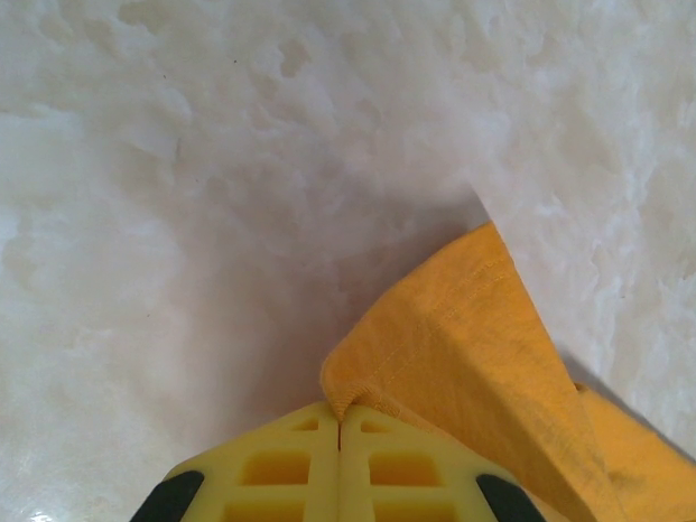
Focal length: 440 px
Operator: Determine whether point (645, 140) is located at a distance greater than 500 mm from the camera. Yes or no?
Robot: no
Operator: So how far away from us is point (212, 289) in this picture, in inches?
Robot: Roughly 6 in from the viewpoint.
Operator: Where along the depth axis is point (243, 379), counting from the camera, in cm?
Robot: 15 cm from the camera.
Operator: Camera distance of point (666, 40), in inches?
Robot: 9 in or so.
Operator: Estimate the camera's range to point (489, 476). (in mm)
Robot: The depth is 64 mm.
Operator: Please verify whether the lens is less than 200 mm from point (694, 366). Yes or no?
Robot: no
